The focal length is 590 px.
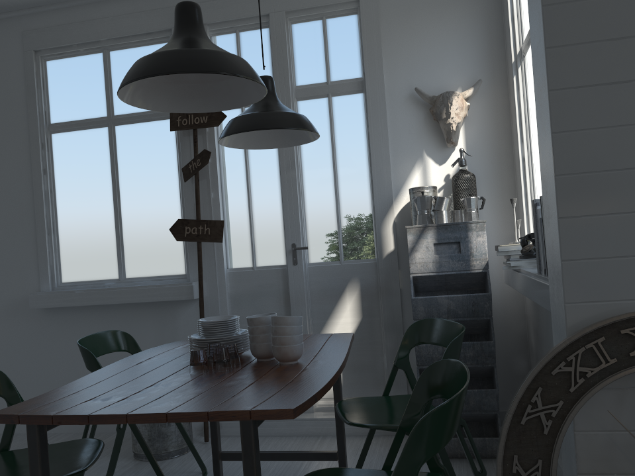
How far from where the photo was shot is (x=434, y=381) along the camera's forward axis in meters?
2.15

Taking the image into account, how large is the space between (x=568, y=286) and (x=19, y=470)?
2.34 meters

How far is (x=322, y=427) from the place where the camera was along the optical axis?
14.5ft

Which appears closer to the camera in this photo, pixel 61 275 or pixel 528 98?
pixel 528 98

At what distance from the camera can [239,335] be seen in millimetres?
2794

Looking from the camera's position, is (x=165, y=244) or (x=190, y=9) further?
(x=165, y=244)

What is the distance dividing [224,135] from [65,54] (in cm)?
243

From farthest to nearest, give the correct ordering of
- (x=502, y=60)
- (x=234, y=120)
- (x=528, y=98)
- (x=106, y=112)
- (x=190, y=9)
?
(x=106, y=112) > (x=502, y=60) > (x=528, y=98) > (x=234, y=120) > (x=190, y=9)

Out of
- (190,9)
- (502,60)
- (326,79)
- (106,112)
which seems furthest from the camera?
(106,112)

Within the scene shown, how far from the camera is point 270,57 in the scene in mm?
4757

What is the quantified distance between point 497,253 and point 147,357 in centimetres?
212

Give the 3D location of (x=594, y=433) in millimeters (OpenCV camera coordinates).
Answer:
(955, 672, 2007)

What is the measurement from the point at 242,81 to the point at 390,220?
201 cm

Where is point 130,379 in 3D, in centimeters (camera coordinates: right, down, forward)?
(-80, 60, 250)

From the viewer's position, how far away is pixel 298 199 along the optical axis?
4625 millimetres

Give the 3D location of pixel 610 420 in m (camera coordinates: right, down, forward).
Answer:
(1.00, 0.63, 2.00)

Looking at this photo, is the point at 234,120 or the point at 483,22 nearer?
the point at 234,120

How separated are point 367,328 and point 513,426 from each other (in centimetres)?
262

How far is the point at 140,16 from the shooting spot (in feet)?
16.1

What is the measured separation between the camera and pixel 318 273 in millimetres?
4651

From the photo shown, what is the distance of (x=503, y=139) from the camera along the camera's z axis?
14.2ft

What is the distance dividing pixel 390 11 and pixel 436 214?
1.66 metres

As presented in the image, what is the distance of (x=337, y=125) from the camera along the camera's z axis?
4643mm
